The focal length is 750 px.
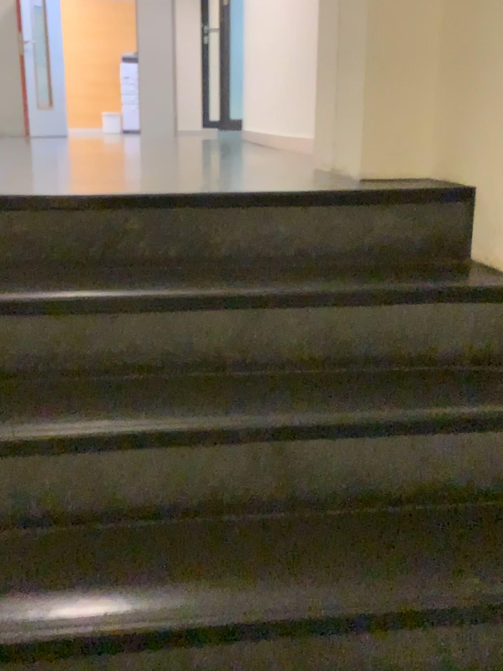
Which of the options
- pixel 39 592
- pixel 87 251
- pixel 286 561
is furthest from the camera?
pixel 87 251

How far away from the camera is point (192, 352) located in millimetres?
1466

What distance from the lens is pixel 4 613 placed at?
1.01 m

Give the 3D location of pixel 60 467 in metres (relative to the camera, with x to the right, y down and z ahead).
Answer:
(-0.31, 0.21, 1.21)

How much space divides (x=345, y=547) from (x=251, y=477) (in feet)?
0.61

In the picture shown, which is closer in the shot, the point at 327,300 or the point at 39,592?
the point at 39,592

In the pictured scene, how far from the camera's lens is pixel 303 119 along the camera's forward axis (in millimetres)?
3916

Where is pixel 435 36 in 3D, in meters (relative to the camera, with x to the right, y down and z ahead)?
(0.46, -0.74, 1.84)

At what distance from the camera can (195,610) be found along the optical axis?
3.40 feet

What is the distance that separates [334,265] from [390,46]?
66 centimetres

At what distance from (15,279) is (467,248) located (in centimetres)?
103

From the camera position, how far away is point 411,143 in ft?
6.35

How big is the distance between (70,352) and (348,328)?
1.80ft

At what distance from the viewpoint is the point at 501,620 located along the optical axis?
3.58ft

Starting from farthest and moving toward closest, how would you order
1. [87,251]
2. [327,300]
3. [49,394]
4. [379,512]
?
[87,251] → [327,300] → [49,394] → [379,512]

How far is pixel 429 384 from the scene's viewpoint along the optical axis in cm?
149

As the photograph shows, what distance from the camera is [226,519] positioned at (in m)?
1.25

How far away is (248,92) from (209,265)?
2.74 metres

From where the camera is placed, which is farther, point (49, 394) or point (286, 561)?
point (49, 394)

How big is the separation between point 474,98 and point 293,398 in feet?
2.68

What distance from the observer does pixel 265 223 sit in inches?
67.4

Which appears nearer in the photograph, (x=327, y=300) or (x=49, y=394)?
(x=49, y=394)

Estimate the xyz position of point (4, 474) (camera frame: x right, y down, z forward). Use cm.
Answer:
(-40, 22, 120)
